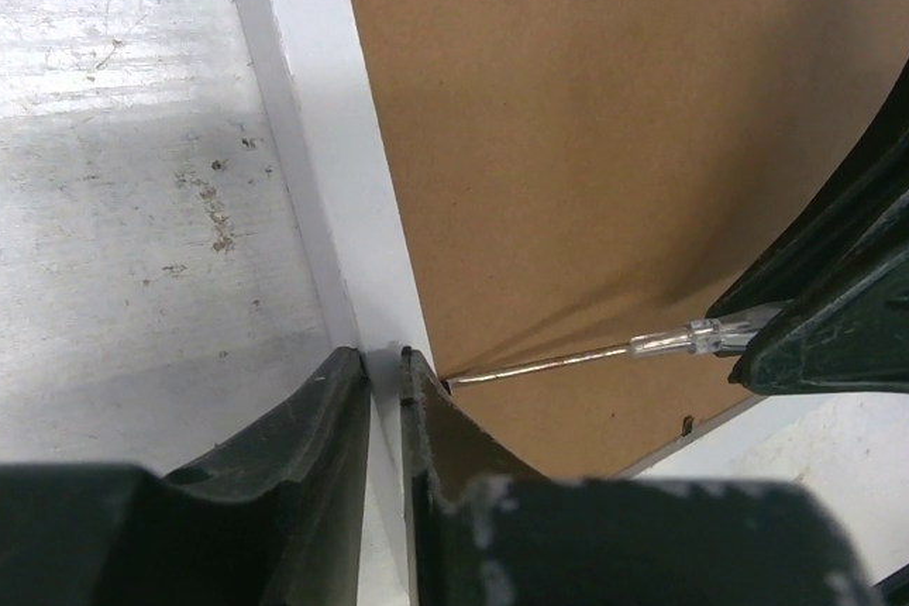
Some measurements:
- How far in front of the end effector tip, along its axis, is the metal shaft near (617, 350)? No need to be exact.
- 4 centimeters
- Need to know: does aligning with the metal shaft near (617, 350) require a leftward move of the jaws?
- No
